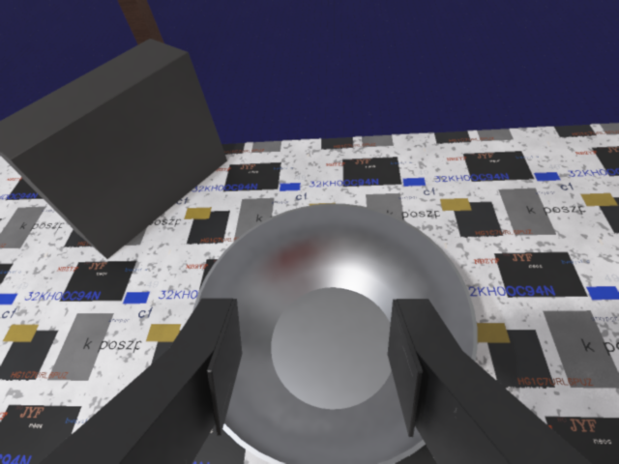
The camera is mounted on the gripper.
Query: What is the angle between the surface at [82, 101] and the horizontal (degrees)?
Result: 0
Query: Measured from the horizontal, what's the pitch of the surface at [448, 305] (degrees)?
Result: 65
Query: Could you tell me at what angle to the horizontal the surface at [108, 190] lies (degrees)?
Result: 90
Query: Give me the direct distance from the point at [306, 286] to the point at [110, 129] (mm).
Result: 255
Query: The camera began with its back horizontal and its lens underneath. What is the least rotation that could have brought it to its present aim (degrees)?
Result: 38
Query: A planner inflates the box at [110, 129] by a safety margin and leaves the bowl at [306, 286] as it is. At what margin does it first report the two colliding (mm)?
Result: 166
